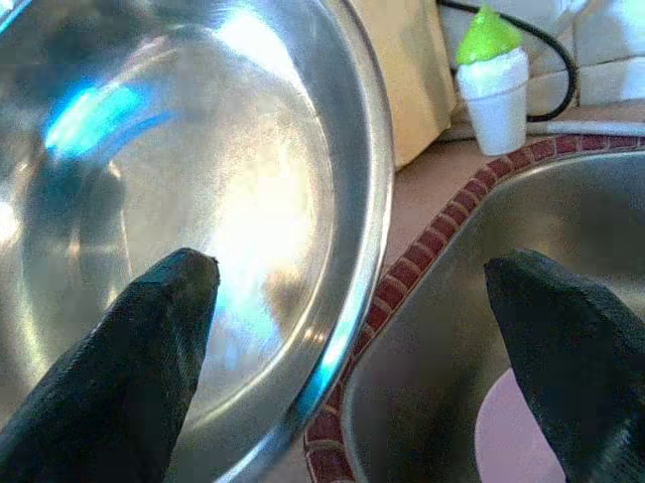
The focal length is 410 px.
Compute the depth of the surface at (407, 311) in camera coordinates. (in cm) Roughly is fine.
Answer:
25 centimeters.
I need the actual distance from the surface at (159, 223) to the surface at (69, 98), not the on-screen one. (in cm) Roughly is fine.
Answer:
6 centimeters.
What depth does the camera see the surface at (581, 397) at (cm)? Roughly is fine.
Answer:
7 centimeters.
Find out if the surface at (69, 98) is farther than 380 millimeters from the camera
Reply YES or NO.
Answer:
NO.
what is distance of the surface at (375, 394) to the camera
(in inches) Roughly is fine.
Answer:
9 inches.
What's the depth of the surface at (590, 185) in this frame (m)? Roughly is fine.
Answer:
0.32 meters.
